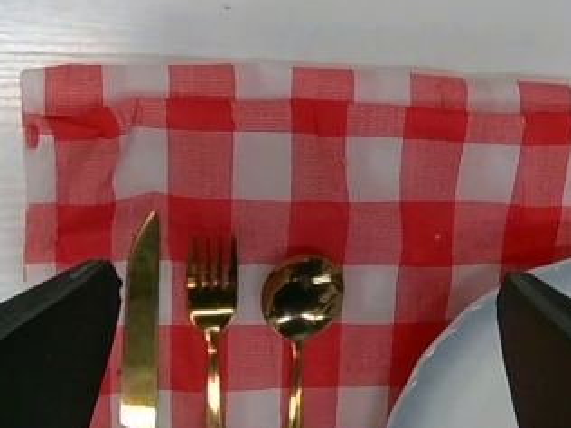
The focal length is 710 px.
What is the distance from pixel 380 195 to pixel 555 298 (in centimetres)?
21.7

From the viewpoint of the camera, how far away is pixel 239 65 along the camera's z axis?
0.32 m

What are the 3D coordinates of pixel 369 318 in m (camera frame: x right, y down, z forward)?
(0.042, 0.052, 0.354)

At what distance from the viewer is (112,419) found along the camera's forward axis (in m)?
0.34

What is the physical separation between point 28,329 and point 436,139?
0.26m

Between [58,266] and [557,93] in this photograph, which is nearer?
[58,266]

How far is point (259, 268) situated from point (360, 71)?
10.4cm

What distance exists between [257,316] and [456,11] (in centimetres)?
17.7

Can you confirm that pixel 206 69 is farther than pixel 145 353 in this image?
No

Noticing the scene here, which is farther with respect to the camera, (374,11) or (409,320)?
(409,320)

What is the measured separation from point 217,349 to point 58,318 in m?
0.23

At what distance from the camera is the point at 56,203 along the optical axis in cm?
30.1

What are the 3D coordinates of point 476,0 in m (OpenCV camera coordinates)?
(0.093, -0.104, 0.339)

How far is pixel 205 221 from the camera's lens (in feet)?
1.07

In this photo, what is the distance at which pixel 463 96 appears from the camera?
33.6 cm

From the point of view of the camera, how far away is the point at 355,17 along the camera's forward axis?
330mm

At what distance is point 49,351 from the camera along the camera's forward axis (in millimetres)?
118

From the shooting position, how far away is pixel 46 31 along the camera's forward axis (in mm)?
309

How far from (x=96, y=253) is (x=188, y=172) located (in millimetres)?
55

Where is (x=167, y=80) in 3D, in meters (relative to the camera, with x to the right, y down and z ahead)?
(-0.051, -0.058, 0.312)

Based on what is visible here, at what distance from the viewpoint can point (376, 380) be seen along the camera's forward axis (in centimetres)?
36.1
